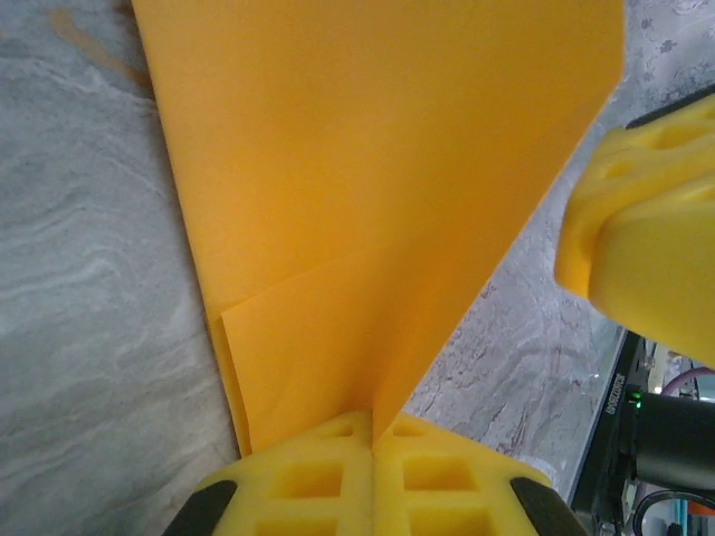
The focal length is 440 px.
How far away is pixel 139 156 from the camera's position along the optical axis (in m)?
0.064

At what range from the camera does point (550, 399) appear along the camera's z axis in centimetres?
21.0

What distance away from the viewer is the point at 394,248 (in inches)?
3.60

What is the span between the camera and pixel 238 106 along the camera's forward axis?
69 millimetres

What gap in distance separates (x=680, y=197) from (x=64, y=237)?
3.21 inches

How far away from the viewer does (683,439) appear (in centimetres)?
27.7

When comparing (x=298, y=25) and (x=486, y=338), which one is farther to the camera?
(x=486, y=338)

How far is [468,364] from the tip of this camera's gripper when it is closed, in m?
0.062

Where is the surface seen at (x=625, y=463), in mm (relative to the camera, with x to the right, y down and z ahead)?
(175, 131, 290)

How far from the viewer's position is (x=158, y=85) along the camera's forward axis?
64 mm

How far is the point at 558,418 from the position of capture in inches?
8.67

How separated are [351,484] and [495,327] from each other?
4.36 inches

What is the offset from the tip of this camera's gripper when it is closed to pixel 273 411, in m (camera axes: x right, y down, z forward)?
(-0.018, -0.009, -0.013)

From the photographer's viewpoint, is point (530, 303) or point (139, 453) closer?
point (139, 453)

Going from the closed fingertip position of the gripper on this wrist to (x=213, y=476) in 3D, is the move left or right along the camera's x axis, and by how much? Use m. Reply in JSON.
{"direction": "left", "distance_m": 0.024}

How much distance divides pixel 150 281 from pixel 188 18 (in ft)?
0.130

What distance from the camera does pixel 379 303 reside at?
9.0 centimetres

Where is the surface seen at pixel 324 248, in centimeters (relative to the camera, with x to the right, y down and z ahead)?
(-0.7, -0.4, 8.3)

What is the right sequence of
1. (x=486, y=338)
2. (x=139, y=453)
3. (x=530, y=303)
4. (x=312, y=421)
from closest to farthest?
(x=139, y=453), (x=312, y=421), (x=486, y=338), (x=530, y=303)

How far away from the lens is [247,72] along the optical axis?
0.070 metres

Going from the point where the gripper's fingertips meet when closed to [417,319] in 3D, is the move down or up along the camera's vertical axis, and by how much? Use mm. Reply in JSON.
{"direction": "up", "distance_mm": 24}

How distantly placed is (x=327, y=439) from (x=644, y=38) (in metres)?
0.517

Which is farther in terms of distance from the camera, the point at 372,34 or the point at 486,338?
the point at 486,338

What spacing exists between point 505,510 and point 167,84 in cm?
7.5

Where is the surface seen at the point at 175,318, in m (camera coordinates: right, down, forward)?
(-0.029, 0.008, 0.068)

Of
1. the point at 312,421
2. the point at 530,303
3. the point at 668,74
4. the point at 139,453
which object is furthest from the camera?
the point at 668,74
